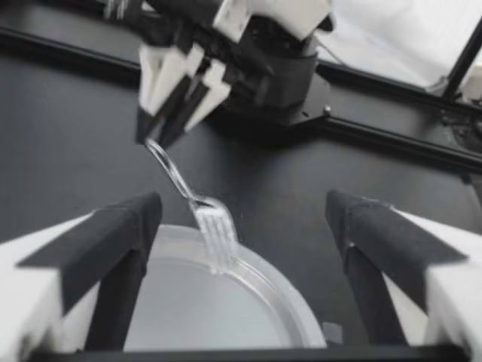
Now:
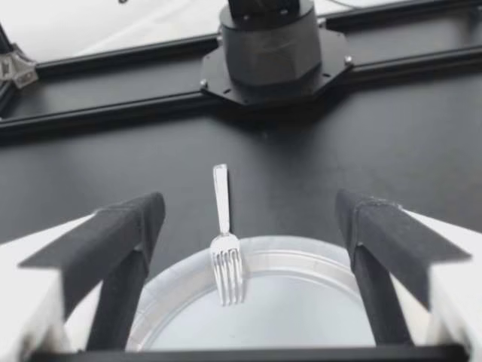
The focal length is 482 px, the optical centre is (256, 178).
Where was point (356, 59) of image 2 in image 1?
[333, 111]
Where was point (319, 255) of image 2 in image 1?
[252, 265]
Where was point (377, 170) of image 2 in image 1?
[319, 212]
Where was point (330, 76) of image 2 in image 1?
[308, 116]
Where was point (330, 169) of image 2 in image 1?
[281, 195]
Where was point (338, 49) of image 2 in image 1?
[321, 95]
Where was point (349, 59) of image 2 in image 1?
[328, 108]
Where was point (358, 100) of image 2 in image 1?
[322, 146]
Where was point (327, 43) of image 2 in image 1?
[315, 87]
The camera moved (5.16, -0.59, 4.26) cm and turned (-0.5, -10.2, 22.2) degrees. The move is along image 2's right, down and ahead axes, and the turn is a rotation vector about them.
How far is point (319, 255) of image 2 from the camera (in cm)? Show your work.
Match in image 1: (252, 265)
Lens distortion: small
Corrected for the turn = (252, 265) rotated by (0.5, 10.2, -22.2) degrees = (370, 241)
Disparity in x = 370 - 319 = 51 px
Pixels from centre = 370 - 256 = 114 px
Depth = (focal length * move right - pixels from centre * move ahead) / disparity = (482 * 5.16 - 114 * 4.26) / 51 = (2487.12 - 485.64) / 51 = 2001.48 / 51 = 39.2 cm
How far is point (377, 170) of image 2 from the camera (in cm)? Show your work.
Match in image 1: (319, 212)
Lens distortion: small
Corrected for the turn = (319, 212) rotated by (0.5, 10.2, -22.2) degrees = (415, 165)
Disparity in x = 415 - 377 = 38 px
Pixels from centre = 415 - 256 = 159 px
Depth = (focal length * move right - pixels from centre * move ahead) / disparity = (482 * 5.16 - 159 * 4.26) / 38 = (2487.12 - 677.34) / 38 = 1809.78 / 38 = 47.6 cm
